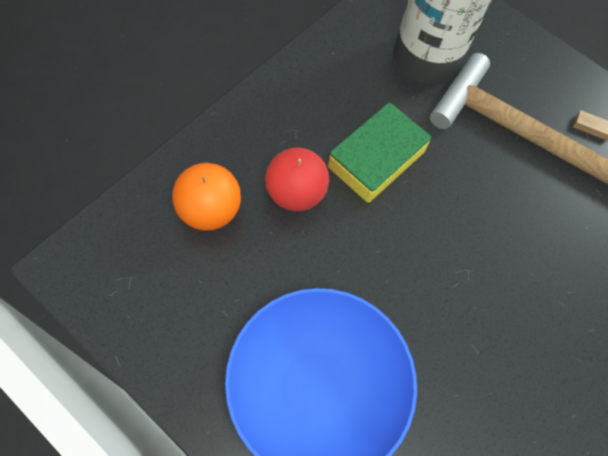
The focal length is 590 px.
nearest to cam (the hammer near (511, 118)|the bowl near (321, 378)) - the bowl
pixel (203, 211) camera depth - 23.3 in
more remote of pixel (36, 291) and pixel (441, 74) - pixel (441, 74)
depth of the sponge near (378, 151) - 26.0 in
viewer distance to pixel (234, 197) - 23.8 in
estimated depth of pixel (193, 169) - 23.7 in
